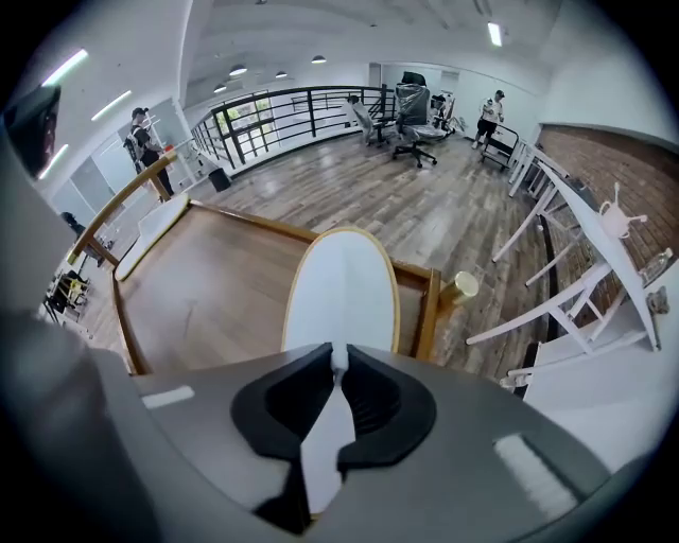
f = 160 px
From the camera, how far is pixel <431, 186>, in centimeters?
Close to 151.6 cm.
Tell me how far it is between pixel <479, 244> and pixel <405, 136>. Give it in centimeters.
It's about 159.9 cm.
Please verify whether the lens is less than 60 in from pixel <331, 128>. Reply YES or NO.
NO
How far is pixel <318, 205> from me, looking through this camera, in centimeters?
It's 135.2 cm away.
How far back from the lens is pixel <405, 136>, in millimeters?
Close to 1618 mm.
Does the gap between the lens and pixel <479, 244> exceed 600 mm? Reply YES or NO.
YES
